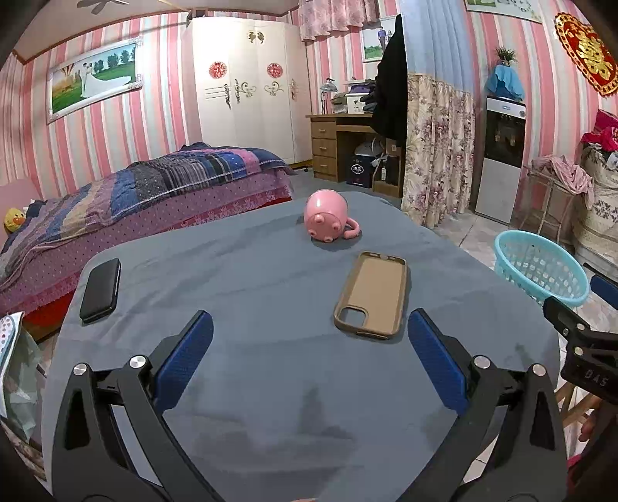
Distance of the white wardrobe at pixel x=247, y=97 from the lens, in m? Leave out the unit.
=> 2.31
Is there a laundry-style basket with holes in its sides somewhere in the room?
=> Yes, there is a light blue one on the right.
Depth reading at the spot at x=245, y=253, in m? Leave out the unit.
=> 0.39
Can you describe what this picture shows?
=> It shows a bedroom with striped wallpaper, seen from behind gripper arms with blue pads, with a few items on a grey-covered table in front of a bed and a wardrobe.
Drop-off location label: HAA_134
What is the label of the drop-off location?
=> The drop-off location label is HAA_134.
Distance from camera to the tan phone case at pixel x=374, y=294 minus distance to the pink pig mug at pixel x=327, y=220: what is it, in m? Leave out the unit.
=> -0.09
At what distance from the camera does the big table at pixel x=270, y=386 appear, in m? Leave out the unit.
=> 0.19
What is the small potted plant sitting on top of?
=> It is on top of the tall appliance with a blue cloth draped over it, on the right side of the room.
